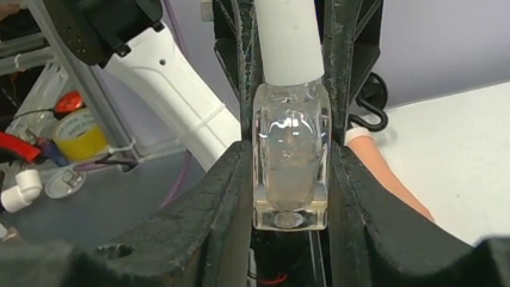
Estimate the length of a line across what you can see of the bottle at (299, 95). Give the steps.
Physical span ≈ 1.9 cm
Edges: (255, 96), (328, 95)
Apparent span = sqrt((328 - 255)^2 + (96 - 95)^2) = 73 px
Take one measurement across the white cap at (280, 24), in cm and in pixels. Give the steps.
Physical span ≈ 1.4 cm
Edges: (258, 27), (315, 20)
Apparent span = sqrt((315 - 258)^2 + (27 - 20)^2) = 57 px
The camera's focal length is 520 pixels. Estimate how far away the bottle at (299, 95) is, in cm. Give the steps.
Distance from the camera = focal length * physical span / apparent span = 520 * 1.9 / 73 = 13.5 cm
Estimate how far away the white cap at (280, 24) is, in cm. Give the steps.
Distance from the camera = focal length * physical span / apparent span = 520 * 1.4 / 57 = 12.8 cm
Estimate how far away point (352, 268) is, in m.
0.08
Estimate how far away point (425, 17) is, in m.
0.80
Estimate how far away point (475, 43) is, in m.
0.83
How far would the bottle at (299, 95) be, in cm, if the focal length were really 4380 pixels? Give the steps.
Distance from the camera = focal length * physical span / apparent span = 4380 * 1.9 / 73 = 114.0 cm
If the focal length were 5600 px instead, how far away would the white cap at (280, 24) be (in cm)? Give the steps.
Distance from the camera = focal length * physical span / apparent span = 5600 * 1.4 / 57 = 137.5 cm
